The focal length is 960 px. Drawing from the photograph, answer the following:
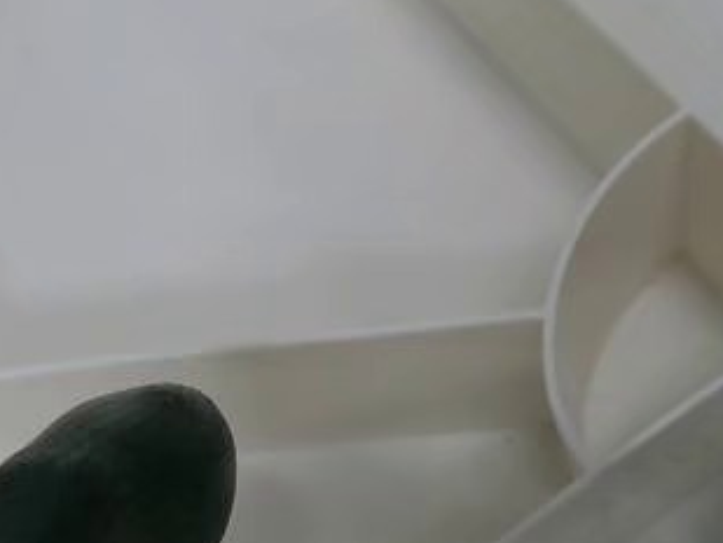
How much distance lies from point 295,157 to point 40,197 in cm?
5.3

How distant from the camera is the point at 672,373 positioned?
0.384 ft

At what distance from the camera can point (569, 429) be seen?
0.362ft

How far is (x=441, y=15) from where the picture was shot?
17.0 cm

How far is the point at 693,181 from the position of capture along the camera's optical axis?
0.12 metres

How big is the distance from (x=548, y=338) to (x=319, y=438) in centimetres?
3.5

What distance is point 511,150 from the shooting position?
0.504 feet

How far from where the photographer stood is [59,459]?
0.247 feet

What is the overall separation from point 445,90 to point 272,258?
4.1 cm

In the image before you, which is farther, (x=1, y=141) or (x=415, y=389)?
(x=1, y=141)

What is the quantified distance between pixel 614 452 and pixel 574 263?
25mm

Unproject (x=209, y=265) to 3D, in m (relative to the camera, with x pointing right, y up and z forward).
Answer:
(-0.025, 0.001, 0.163)

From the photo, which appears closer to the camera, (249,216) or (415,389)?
(415,389)

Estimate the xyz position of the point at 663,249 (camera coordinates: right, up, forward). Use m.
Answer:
(0.041, 0.003, 0.128)

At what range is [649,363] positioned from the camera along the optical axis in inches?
4.69

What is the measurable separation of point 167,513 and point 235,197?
0.307 feet

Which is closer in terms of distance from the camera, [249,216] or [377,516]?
[377,516]

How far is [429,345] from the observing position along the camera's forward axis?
11.6 cm

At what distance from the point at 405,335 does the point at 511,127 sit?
0.05 m

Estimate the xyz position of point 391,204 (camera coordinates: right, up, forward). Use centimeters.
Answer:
(0.5, 1.1, 15.7)

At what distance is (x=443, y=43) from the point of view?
0.551 ft
